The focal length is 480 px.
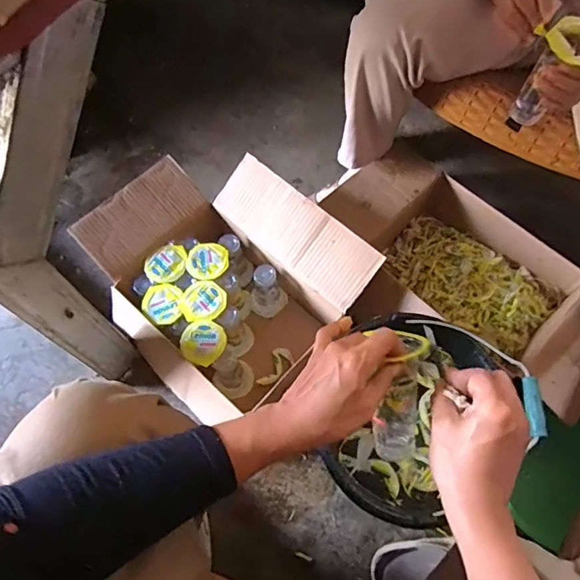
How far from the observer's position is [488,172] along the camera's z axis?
1.015 meters

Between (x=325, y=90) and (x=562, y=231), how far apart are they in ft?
1.928

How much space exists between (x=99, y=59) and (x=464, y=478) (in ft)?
3.409

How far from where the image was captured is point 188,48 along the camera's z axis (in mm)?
1039

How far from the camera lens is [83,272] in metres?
0.983

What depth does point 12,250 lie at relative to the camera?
52.9 centimetres

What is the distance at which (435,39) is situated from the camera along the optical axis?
2.175 ft

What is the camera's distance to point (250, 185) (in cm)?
87.8

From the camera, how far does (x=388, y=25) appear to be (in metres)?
0.664

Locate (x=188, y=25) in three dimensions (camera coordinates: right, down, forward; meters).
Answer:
(-0.216, -0.560, 1.018)

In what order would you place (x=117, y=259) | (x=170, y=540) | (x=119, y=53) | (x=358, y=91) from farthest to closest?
1. (x=119, y=53)
2. (x=117, y=259)
3. (x=358, y=91)
4. (x=170, y=540)

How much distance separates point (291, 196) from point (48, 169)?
16.58 inches

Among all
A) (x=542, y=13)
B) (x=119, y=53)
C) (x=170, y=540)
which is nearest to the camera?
(x=170, y=540)

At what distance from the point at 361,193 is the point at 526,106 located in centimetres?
34.0

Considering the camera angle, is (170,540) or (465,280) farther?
(465,280)

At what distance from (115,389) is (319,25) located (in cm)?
92.8

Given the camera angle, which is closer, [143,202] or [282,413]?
[282,413]

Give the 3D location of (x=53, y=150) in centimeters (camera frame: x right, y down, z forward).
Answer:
(-24.7, -14.6, 50.2)

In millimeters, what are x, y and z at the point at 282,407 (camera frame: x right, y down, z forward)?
(-6, 98, 398)

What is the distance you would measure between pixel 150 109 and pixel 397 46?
0.612 meters

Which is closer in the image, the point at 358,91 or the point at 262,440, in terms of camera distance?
the point at 262,440

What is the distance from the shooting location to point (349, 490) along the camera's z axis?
0.610 metres

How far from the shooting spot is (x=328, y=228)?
81.8cm
